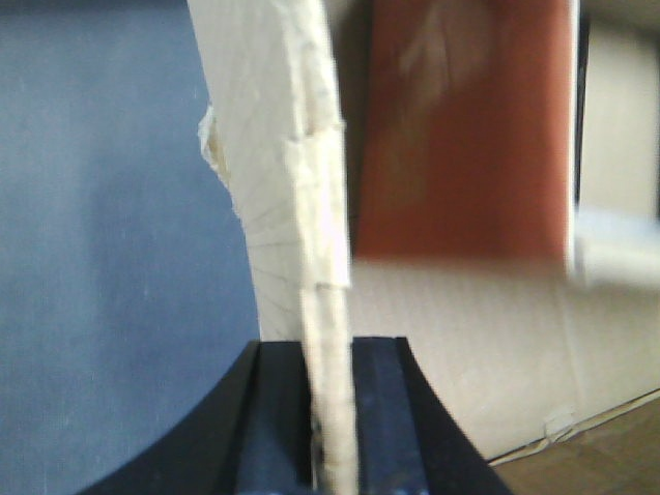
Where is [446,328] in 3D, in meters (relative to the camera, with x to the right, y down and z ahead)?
(0.065, 0.046, 0.293)

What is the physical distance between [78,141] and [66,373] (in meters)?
0.254

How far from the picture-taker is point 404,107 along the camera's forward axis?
24.6 centimetres

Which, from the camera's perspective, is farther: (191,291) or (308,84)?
(191,291)

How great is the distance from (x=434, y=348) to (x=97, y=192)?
426mm

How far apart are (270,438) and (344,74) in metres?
0.235

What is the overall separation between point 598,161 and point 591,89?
1.67 inches

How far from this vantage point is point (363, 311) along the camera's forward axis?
286 millimetres

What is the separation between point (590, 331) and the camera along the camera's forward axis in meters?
0.321

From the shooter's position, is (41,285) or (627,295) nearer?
(627,295)

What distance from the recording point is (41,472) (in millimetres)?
466

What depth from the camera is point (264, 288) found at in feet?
0.503

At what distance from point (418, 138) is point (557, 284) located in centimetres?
13.9

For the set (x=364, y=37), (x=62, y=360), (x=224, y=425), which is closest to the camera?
(x=224, y=425)

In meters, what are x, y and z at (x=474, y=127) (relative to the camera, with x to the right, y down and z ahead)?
(0.058, -0.048, 0.206)

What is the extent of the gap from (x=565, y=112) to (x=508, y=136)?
0.069ft

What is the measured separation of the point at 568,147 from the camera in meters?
0.177

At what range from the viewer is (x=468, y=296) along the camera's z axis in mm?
294

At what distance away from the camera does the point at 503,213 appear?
7.50 inches

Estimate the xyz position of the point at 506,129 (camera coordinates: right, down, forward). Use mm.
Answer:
(67, -45, 194)

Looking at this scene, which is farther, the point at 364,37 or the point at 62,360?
the point at 62,360

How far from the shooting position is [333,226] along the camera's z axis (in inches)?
3.50

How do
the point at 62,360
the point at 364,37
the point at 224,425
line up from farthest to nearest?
the point at 62,360 → the point at 364,37 → the point at 224,425
